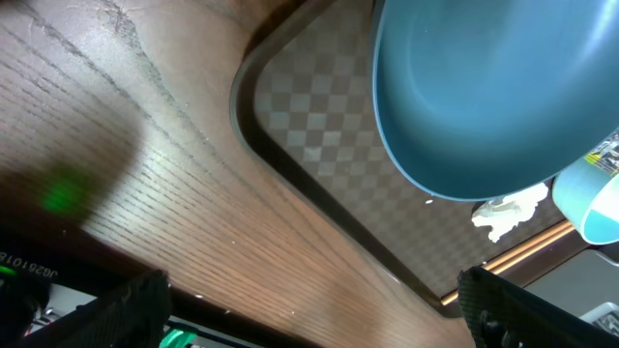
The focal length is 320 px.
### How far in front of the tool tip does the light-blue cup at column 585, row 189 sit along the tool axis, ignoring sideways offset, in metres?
Around 0.150 m

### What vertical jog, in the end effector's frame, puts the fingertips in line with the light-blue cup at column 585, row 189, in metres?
Down by 0.049 m

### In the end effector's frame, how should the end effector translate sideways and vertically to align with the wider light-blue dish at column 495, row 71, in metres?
Right by 0.129 m and up by 0.042 m

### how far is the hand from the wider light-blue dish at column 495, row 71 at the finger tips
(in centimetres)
Around 20.7 cm

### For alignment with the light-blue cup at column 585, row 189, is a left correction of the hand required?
No

